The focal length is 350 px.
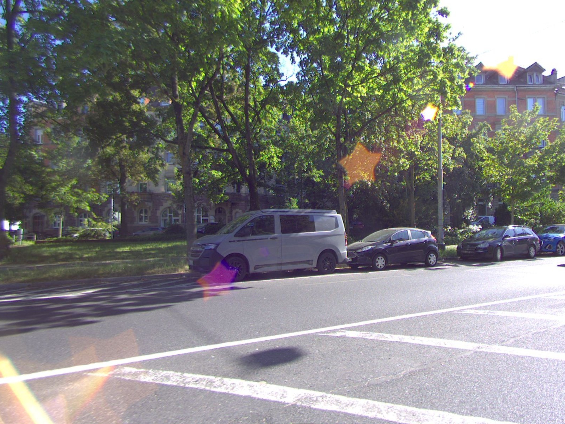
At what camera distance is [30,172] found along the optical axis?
1465 inches

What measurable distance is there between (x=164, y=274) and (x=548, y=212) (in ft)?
95.3

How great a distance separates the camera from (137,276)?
10.7 meters

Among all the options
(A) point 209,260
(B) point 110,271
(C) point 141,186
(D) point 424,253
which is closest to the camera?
(A) point 209,260

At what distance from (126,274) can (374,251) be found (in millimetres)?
7934

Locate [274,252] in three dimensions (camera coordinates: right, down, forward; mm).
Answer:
(-232, 1141, 10213)

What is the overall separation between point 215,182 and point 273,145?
14.2ft

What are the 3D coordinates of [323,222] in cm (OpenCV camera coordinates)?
(136, 31, 1125)

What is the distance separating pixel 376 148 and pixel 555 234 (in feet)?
32.2

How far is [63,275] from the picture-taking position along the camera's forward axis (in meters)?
10.2

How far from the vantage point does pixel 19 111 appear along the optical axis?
653 inches

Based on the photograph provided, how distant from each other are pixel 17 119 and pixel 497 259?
2045 cm

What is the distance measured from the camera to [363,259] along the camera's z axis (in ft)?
38.6

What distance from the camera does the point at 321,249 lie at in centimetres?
1127

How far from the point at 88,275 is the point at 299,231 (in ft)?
20.5

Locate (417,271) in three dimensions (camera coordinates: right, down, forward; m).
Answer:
(4.17, 1.77, 10.48)

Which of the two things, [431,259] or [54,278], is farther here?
[431,259]

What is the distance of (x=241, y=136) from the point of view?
18.2 meters

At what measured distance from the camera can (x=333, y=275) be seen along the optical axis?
10.1 metres

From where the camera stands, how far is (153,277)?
10850 millimetres

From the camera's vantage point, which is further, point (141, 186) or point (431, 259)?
point (141, 186)

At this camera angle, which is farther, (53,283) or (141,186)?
(141,186)

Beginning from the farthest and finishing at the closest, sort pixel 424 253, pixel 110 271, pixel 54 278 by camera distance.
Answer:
1. pixel 424 253
2. pixel 110 271
3. pixel 54 278
